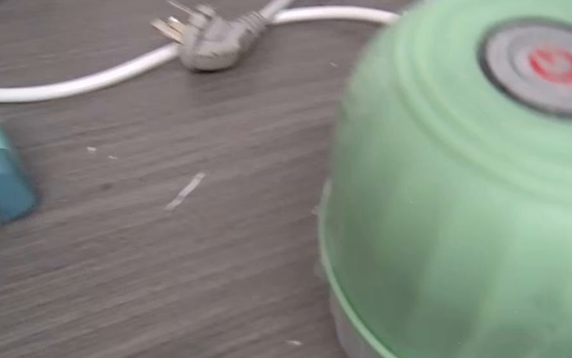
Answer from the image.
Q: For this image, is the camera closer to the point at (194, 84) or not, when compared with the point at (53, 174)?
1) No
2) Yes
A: 1
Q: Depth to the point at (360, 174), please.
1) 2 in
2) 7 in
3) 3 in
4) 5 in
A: 3
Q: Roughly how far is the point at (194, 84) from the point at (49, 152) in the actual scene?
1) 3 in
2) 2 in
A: 1
